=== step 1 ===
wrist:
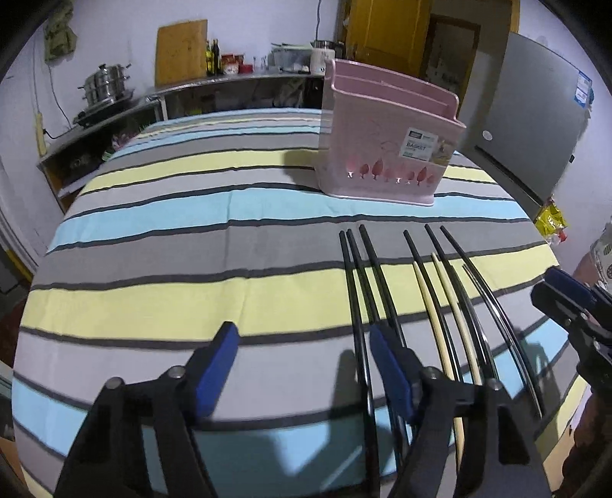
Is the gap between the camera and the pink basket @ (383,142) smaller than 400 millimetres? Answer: yes
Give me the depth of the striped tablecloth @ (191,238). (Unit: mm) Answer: roughly 183 millimetres
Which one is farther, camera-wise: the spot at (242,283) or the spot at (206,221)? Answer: the spot at (206,221)
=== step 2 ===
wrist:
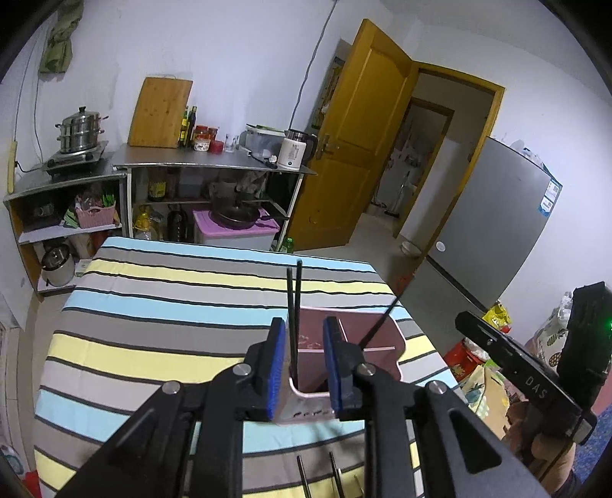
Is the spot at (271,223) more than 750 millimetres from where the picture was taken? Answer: yes
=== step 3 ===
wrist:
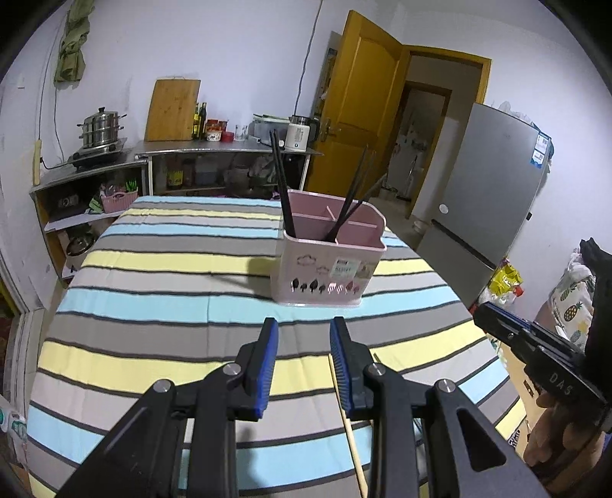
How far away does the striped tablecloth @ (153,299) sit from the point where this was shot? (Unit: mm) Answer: roughly 281 millimetres
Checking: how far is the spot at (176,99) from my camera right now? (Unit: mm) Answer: roughly 1066 millimetres
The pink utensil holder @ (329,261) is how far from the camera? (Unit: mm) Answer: roughly 308 millimetres
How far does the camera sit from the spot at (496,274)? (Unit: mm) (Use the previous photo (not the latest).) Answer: roughly 874 millimetres
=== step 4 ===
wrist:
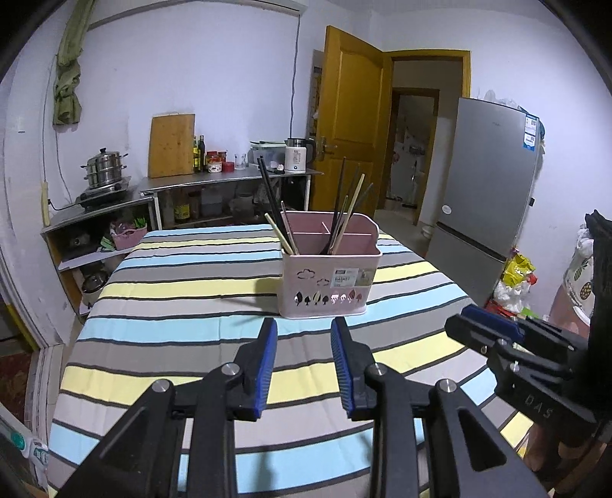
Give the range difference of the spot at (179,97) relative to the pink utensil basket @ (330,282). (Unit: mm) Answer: roughly 812 millimetres
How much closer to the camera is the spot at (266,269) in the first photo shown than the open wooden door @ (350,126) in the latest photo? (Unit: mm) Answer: 1462 millimetres
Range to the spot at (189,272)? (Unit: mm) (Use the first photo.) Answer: roughly 162 millimetres
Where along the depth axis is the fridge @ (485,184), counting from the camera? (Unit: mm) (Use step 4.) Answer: roughly 879 millimetres
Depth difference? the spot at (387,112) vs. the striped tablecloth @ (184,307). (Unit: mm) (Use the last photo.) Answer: roughly 1407 millimetres
